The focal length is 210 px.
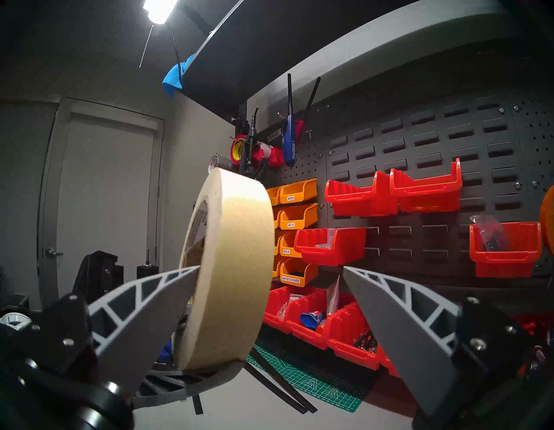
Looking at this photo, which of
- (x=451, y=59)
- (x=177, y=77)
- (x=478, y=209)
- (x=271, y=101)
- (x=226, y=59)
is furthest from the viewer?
(x=271, y=101)

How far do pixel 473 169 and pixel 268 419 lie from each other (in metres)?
0.587

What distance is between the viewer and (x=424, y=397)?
0.050 m

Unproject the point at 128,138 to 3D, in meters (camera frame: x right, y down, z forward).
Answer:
(-1.491, -0.767, 1.991)

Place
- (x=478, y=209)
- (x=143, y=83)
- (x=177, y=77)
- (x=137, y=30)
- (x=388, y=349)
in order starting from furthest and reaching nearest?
1. (x=143, y=83)
2. (x=137, y=30)
3. (x=177, y=77)
4. (x=478, y=209)
5. (x=388, y=349)

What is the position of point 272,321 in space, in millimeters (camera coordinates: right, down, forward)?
(-1, 249, 468)

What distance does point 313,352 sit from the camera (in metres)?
0.510

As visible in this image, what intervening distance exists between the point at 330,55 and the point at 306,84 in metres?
0.146

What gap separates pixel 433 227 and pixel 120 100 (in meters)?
2.704

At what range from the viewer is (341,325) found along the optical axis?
1.264 ft

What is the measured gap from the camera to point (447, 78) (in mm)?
375

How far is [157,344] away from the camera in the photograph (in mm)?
71

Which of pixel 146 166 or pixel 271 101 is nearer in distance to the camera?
pixel 271 101

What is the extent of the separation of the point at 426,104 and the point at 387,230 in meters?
0.300

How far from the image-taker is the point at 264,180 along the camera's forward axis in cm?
81.9

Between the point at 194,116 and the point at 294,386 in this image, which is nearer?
the point at 294,386

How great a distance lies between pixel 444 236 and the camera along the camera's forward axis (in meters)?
0.384

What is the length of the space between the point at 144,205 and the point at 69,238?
75.1 centimetres

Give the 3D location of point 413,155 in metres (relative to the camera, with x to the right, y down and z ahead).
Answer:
(0.313, -0.129, 0.439)

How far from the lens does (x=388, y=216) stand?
472 millimetres

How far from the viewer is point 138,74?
79.21 inches

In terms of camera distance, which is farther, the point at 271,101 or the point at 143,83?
the point at 143,83

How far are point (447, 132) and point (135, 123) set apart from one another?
2.546 m
